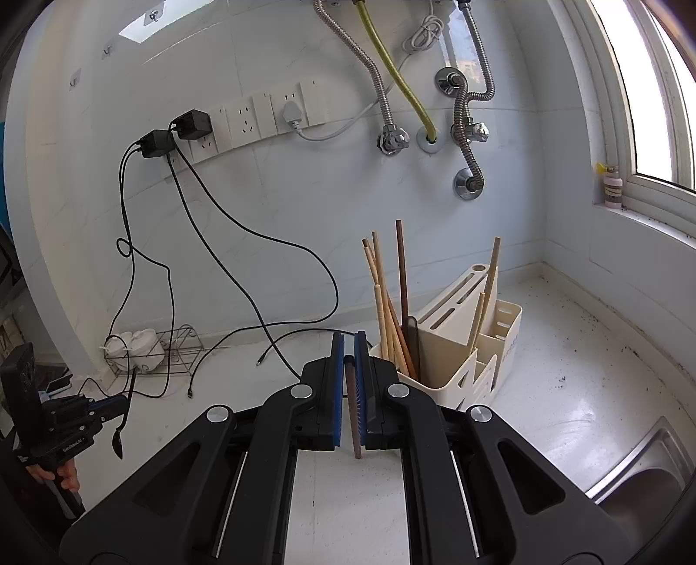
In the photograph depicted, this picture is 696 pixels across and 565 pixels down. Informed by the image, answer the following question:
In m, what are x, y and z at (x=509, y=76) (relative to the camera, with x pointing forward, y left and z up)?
(0.357, -0.338, 0.415)

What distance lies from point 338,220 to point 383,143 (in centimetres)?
16.1

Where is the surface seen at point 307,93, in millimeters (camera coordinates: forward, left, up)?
(369, 65, 306)

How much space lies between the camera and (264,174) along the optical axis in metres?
0.432

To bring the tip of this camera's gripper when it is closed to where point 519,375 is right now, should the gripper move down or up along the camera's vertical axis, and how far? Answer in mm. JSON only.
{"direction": "down", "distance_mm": 115}

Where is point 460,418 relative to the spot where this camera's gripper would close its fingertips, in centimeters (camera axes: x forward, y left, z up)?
(-6.1, -3.4, -0.7)

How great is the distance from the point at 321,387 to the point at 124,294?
71.0 centimetres

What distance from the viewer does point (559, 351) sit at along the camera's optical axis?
0.330 m

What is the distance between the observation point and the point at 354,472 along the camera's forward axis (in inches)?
10.26

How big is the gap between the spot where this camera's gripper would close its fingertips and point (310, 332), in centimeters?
44.1

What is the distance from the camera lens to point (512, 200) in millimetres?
473

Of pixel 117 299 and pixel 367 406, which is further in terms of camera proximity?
pixel 117 299

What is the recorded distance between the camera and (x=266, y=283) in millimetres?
519

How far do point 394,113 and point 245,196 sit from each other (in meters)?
0.305

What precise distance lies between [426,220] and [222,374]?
50.7 cm

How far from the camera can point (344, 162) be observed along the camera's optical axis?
1.423 feet

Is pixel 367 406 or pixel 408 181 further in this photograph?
pixel 408 181

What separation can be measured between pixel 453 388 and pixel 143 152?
546 millimetres

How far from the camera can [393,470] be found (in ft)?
0.831

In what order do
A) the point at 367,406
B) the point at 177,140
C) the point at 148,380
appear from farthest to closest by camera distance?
the point at 148,380
the point at 177,140
the point at 367,406

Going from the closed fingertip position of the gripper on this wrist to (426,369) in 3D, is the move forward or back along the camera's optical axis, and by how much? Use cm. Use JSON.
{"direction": "forward", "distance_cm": 10.9}

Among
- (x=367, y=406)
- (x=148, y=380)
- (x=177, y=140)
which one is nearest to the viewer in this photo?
(x=367, y=406)

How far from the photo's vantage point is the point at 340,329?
0.547 meters

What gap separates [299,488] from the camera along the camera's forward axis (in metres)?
0.247

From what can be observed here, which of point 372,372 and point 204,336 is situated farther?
point 204,336

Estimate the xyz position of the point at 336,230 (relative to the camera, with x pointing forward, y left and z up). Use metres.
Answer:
(0.483, 0.018, 0.083)

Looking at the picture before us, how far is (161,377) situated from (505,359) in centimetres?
67.4
